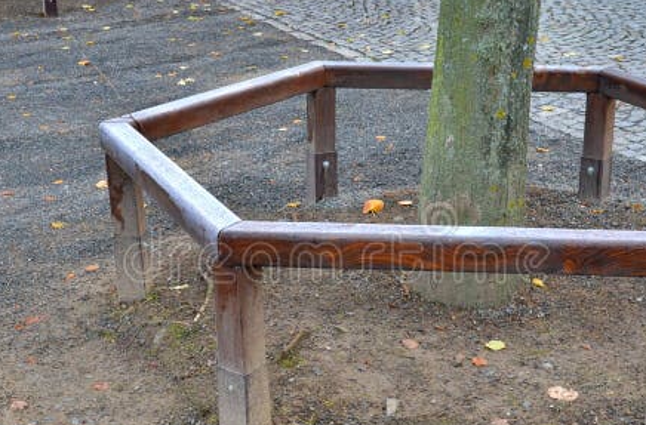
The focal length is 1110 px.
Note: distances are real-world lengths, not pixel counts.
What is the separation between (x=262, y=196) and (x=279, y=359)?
6.06 ft

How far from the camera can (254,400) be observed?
330 cm

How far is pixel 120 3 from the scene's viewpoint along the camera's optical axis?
10970mm

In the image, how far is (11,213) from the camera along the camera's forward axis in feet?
18.0

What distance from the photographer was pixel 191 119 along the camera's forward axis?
4.38 meters

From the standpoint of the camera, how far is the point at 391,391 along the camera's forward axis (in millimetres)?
3628

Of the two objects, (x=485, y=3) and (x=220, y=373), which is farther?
(x=485, y=3)

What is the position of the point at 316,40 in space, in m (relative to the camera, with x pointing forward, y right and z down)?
(9.10, -0.05, -1.40)

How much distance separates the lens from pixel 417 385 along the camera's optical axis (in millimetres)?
3666

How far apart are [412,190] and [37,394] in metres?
2.25

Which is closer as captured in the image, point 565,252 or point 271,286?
point 565,252

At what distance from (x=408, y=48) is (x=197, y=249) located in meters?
4.28

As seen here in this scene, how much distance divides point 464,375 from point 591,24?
248 inches

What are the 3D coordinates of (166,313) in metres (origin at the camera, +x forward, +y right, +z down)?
(4.20, -0.59, 0.38)

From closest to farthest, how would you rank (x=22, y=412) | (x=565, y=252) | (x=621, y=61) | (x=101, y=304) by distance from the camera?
(x=565, y=252) → (x=22, y=412) → (x=101, y=304) → (x=621, y=61)

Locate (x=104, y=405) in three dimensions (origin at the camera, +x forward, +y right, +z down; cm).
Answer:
(366, -72, 63)

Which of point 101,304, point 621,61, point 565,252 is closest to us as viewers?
point 565,252

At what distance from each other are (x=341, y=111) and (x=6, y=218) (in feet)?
8.14

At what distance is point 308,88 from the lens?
196 inches

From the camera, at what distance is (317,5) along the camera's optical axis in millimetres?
10614

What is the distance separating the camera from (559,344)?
153 inches

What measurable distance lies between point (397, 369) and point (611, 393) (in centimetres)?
71

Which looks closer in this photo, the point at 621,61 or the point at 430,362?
the point at 430,362
